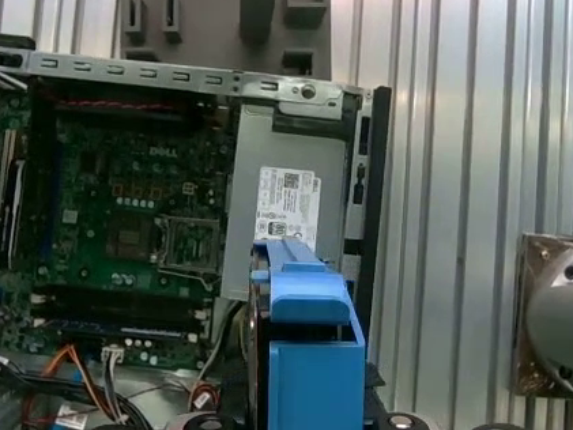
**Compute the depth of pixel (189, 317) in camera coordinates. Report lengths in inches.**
I'd say 19.8 inches.

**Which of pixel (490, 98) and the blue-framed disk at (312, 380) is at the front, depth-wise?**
The blue-framed disk at (312, 380).

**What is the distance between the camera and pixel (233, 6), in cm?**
52.2 centimetres, roughly.

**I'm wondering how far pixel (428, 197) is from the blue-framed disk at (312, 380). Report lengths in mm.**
Around 459 millimetres, point to point.

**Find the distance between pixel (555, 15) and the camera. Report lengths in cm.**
55.8 centimetres.

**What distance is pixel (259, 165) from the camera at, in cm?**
I'd say 37.4 centimetres.

